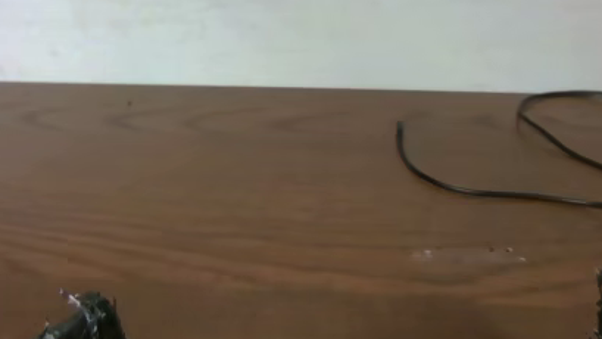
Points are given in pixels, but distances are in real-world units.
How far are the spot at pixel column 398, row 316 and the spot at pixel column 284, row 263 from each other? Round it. My estimate is 9cm.
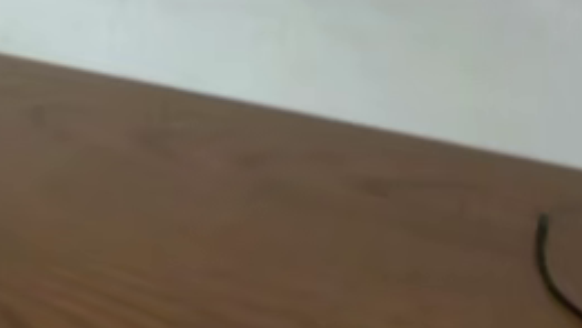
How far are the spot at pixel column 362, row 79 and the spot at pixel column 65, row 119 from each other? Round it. My estimate is 26cm.
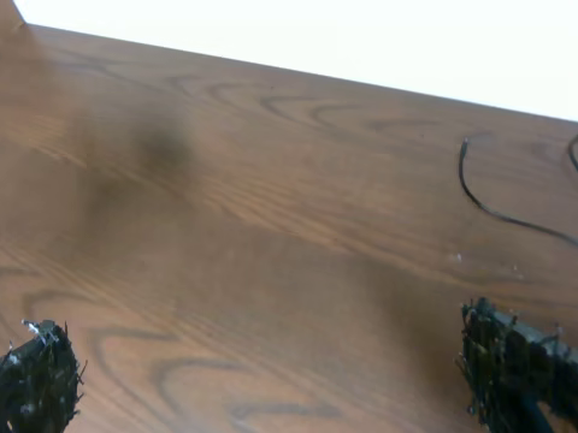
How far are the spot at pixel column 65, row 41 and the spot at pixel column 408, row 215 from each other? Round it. My estimate is 85cm.
